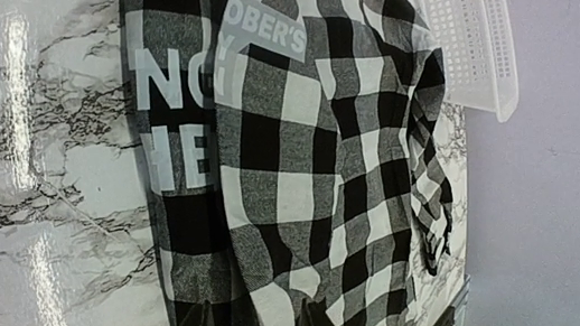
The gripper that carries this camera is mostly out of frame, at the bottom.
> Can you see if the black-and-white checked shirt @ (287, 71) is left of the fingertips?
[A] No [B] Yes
A
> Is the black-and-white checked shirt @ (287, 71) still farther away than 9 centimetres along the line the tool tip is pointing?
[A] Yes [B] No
A
